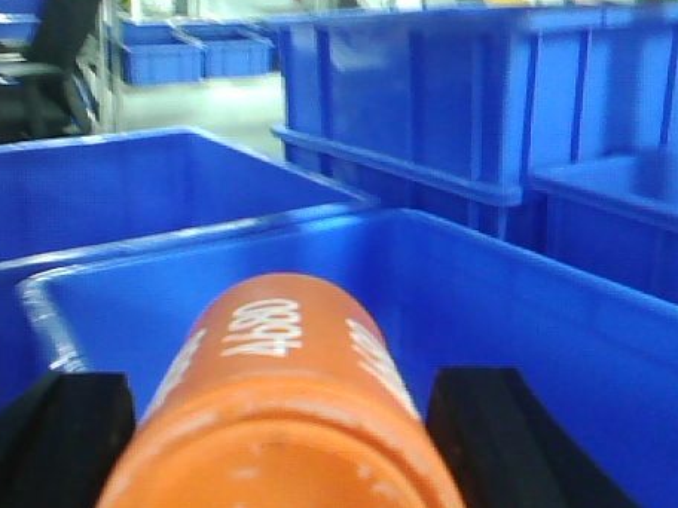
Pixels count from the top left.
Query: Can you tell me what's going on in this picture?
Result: A gripper with two black fingers is around an orange cylinder printed with white text, in front of several blue plastic bins.
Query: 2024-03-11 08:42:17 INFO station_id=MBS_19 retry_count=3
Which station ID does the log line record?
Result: MBS_19
Query: Let me know the depth of the spot at (60, 428). Round it.
Result: 0.10 m
Query: What's the depth to the spot at (571, 490)? Round it.
Result: 0.09 m
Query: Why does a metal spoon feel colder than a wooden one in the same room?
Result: Metal conducts heat away from your hand faster than wood does.
Query: Is the orange cylindrical capacitor at (278, 404) at less than 0.2 m from the camera?
Result: yes
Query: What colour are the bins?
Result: The bins are blue.
Query: The spot at (448, 406) or the open blue bin at (599, 360): which one is nearer the camera?
Result: the spot at (448, 406)
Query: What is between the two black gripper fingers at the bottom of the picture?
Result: An orange cylinder
